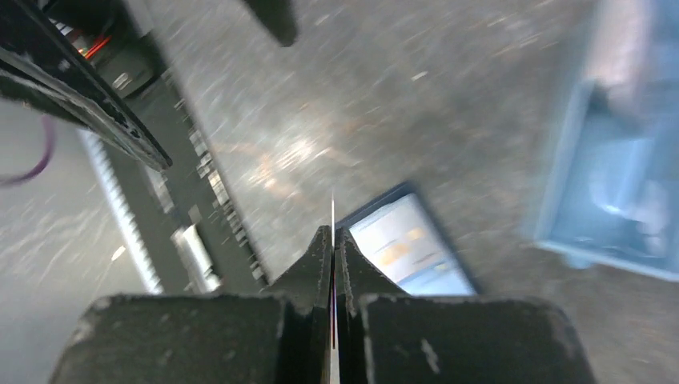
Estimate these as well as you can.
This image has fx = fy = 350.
### Estimate the distance from the camera to the spot at (301, 222).
33.2 cm

### What's farther from the viewpoint: the spot at (504, 129) or the spot at (293, 56)?
The spot at (293, 56)

### What's the distance to the spot at (396, 68) from the camera position?
30.7 cm

### camera to the spot at (620, 139) distance pls
26.6 cm

### How far does the camera sit from the spot at (431, 253)?
29.3 cm

